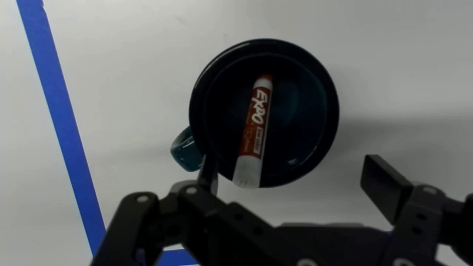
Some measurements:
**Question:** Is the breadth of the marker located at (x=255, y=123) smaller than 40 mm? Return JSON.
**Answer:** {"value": true}

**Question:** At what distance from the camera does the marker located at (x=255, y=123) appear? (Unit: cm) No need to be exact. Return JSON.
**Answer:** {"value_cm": 20}

